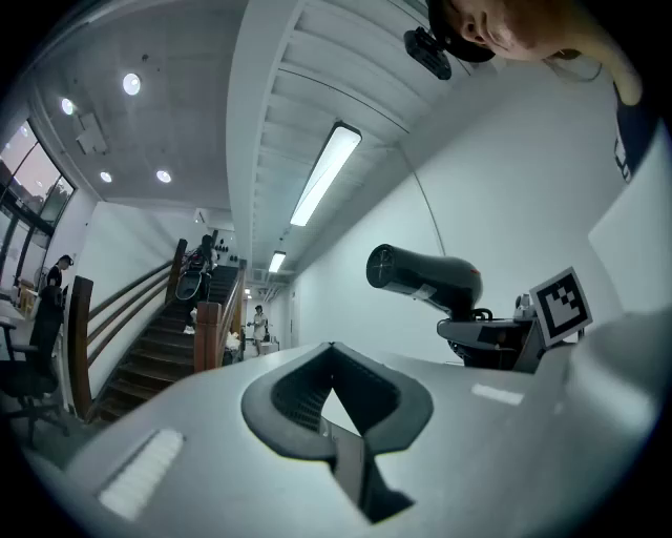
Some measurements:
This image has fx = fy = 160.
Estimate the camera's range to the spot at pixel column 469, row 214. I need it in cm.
67.2 cm.
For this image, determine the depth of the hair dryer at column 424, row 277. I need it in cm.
15.1 cm.
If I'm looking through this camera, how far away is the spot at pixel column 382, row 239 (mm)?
1311 mm.
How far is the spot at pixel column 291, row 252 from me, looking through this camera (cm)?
338.4 cm.
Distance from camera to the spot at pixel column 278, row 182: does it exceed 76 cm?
Yes.
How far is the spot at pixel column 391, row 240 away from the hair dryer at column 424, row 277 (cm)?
114.7 cm.
